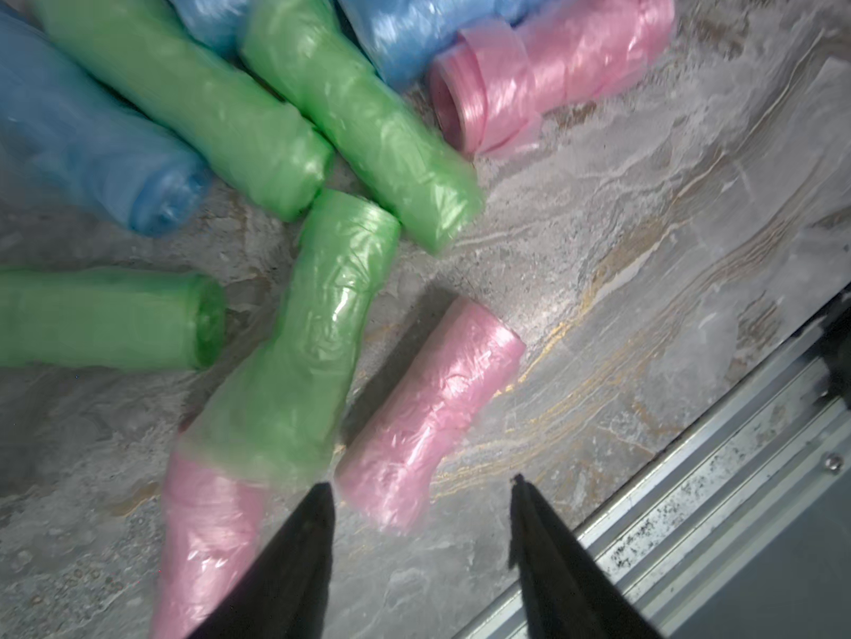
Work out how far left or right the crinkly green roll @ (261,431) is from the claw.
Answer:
6.4 cm to the left
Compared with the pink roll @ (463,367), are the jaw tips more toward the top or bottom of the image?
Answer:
bottom
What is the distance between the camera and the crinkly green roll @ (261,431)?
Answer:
about 13.8 cm
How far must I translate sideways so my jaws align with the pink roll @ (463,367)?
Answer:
1.6 cm to the right
